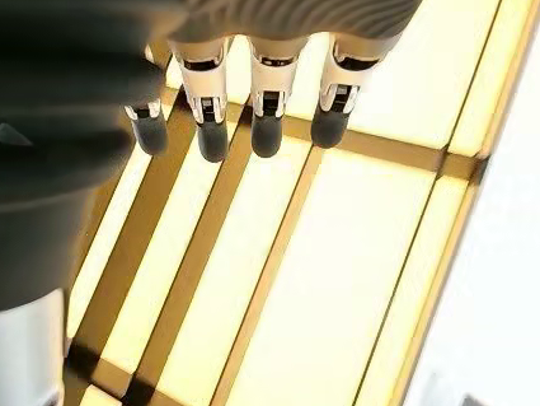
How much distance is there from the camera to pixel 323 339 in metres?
0.718

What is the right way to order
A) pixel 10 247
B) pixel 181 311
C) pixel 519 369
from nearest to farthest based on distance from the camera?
pixel 10 247
pixel 519 369
pixel 181 311

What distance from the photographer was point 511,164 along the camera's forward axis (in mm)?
719

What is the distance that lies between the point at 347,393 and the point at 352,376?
0.031 m

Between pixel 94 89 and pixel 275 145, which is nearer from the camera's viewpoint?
pixel 94 89

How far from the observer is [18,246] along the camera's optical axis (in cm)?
5.8

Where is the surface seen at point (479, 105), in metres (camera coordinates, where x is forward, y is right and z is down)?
(0.779, 0.352, -0.162)

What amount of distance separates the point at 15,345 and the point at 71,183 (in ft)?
0.099

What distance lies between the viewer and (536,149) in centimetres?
71.6

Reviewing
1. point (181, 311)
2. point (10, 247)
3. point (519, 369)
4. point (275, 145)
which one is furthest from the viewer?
point (181, 311)

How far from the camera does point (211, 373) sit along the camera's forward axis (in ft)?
2.383

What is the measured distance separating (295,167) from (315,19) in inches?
28.91

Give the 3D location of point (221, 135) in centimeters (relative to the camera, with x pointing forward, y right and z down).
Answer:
(17.3, -2.1, -2.8)

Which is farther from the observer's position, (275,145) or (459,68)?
(459,68)

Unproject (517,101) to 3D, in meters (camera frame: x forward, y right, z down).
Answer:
(0.745, 0.394, -0.158)

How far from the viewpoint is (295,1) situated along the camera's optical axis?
8.8cm

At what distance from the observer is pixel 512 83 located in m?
0.773

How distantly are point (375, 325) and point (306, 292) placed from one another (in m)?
0.129

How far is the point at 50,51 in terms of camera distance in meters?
0.053

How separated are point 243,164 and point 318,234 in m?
0.214

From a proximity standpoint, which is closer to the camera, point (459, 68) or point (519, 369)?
point (519, 369)

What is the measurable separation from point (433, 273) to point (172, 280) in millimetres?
479

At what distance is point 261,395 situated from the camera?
2.316ft
